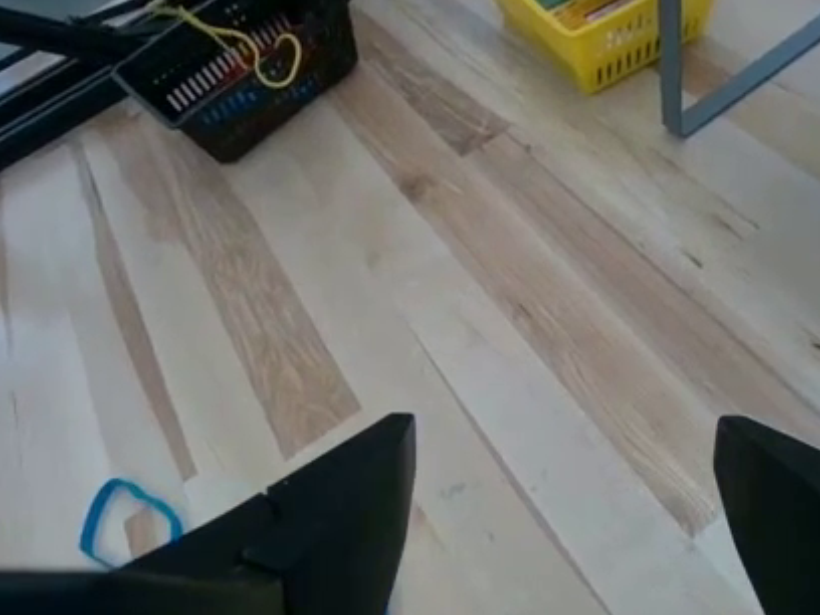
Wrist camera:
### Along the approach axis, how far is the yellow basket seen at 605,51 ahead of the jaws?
32.5 centimetres more.

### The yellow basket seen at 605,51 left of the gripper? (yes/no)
No

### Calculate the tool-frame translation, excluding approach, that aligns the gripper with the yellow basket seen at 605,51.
You'd move 4.8 centimetres right and 7.4 centimetres up.

